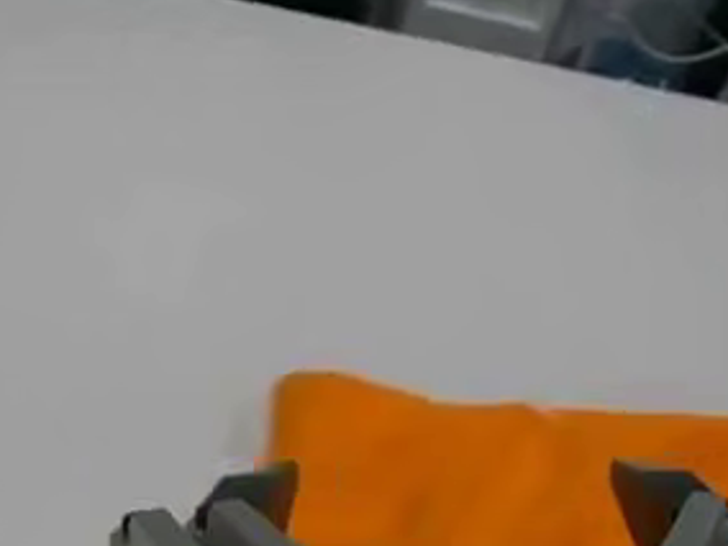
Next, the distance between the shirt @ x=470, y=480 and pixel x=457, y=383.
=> About 60 mm.
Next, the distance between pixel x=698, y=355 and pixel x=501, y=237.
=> About 119 mm.
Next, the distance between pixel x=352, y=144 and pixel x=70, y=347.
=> About 218 mm.
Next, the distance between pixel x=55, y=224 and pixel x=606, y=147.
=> About 356 mm.
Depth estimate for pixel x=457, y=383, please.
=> About 365 mm.
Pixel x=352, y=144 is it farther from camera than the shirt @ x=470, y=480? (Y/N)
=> Y.
